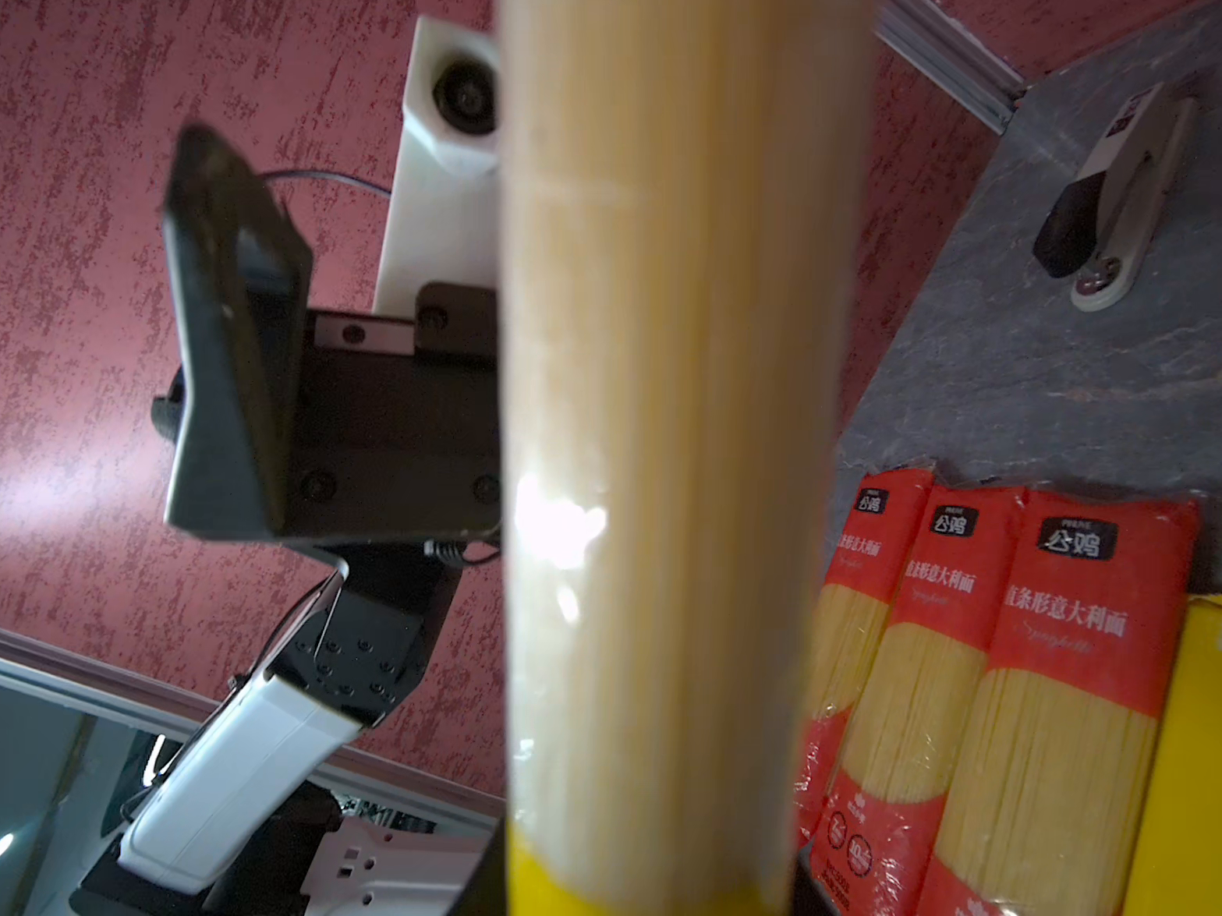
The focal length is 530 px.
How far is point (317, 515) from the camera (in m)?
0.127
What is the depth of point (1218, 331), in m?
0.305
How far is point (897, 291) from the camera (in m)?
0.645
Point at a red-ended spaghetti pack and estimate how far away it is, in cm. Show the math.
Position in the image: (879, 823)
Edge pixels: (867, 682), (967, 710)
Size in the image = √((967 − 867)² + (710 − 682)²) = 104 px
Physical size ≈ 7.0 cm
Distance from the camera = focal length × physical size / size in the image = 530 × 7.0 / 104 = 35.7 cm
